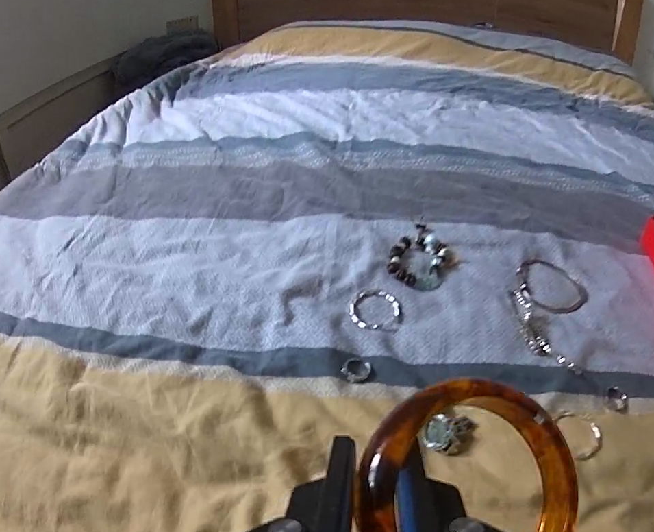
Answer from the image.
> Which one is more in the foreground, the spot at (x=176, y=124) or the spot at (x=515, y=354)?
The spot at (x=515, y=354) is closer to the camera.
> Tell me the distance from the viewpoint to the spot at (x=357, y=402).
Estimated at 0.271 m.
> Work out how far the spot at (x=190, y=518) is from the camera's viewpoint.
Roughly 0.210 m from the viewpoint.
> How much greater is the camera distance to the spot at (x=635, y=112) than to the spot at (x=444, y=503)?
Depth difference is 0.943 m.
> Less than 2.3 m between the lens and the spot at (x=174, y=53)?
Yep
